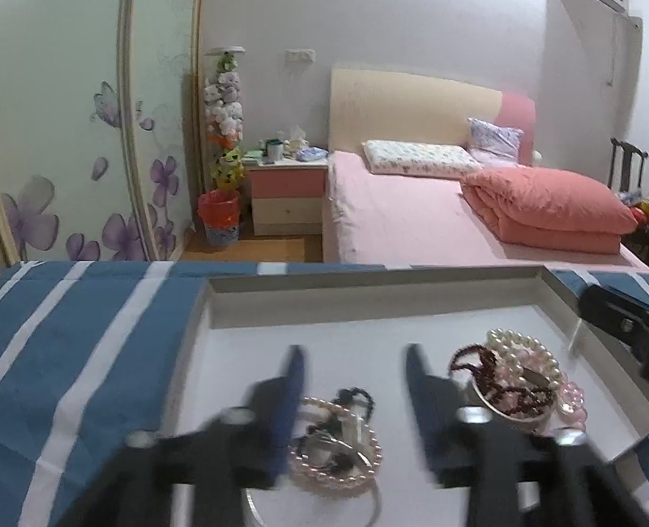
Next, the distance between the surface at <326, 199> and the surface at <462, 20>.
roughly 1.6 metres

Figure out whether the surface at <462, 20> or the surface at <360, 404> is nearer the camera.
the surface at <360, 404>

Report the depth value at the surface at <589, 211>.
roughly 0.9 metres

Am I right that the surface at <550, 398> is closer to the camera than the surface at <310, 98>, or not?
yes

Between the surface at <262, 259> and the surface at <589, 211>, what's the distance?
roughly 1.6 metres

